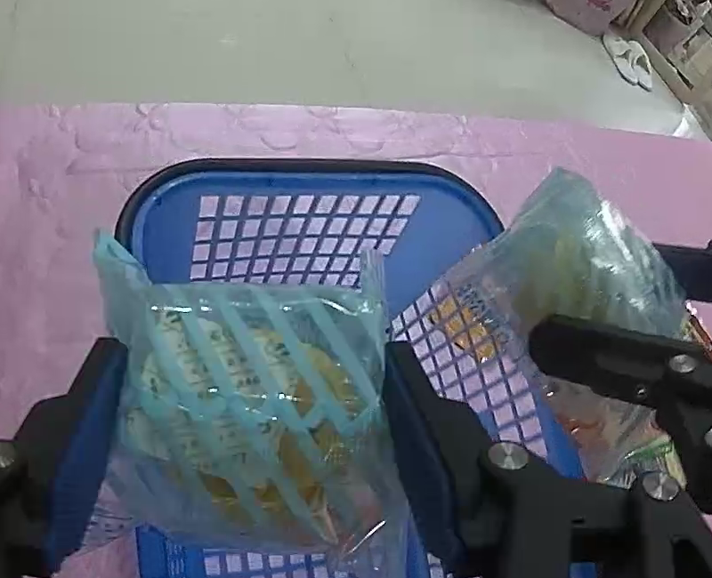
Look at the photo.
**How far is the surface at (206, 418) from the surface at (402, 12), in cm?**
140.3 centimeters

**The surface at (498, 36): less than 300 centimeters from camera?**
yes

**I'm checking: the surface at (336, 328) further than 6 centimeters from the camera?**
yes

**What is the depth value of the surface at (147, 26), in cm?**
97.4 centimeters

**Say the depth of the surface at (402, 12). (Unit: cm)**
128.7 centimeters

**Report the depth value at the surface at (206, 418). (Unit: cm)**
10.4 centimeters

